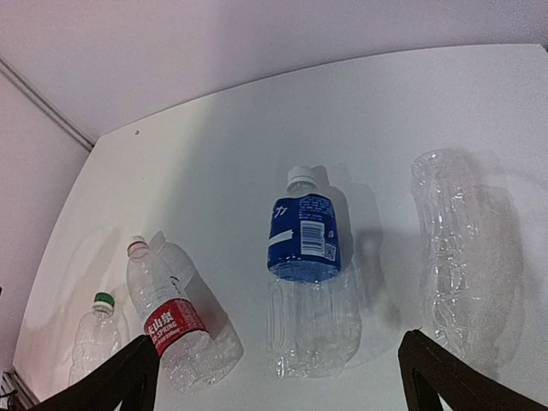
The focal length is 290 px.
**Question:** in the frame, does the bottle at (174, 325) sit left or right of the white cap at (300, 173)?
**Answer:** left

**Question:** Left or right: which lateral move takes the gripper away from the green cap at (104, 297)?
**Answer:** right

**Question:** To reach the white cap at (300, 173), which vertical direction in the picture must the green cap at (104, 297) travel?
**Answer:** up

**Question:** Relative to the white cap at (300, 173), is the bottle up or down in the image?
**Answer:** down

